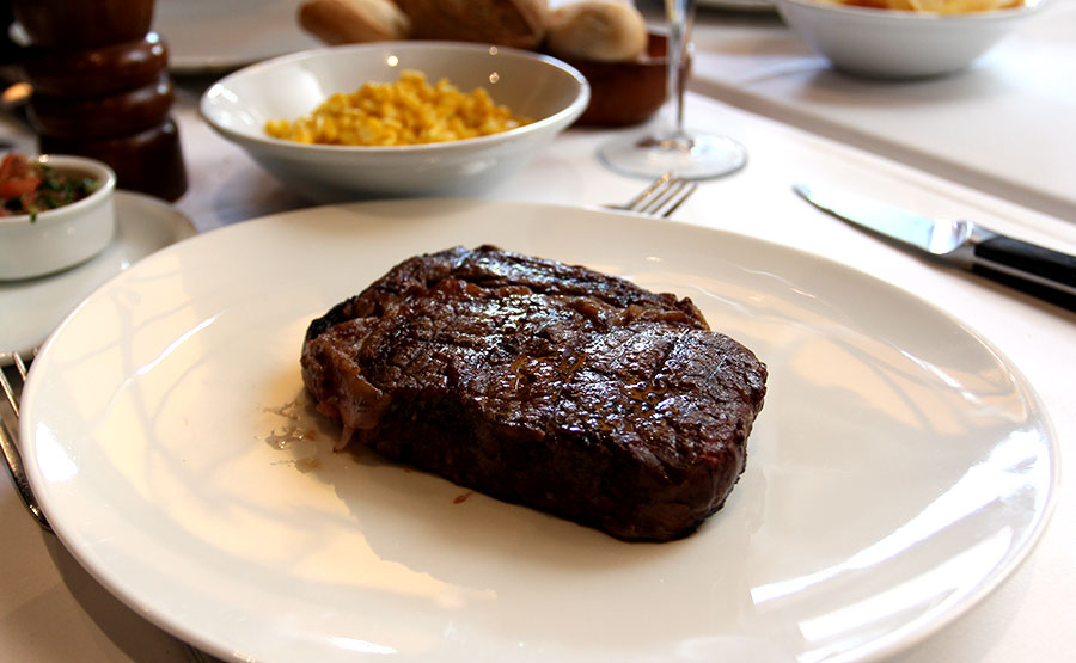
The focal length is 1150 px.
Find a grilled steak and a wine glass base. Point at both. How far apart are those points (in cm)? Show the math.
Grilled steak: at (542, 386), depth ≈ 32.5 cm
Wine glass base: at (674, 155), depth ≈ 54.0 cm
Offset across the image ≈ 11.7 cm
Depth offset = 54.0 - 32.5 = 21.5 cm
Total distance = √(offset across the image² + depth offset²) = √(11.7² + 21.5²) = 24.5 cm
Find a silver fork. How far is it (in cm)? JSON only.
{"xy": [660, 196], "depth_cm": 47.5}
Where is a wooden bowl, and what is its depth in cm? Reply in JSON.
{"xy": [625, 86], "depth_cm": 56.4}
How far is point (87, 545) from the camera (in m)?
0.30
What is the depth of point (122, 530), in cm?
30.2
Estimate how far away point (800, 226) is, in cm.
47.6
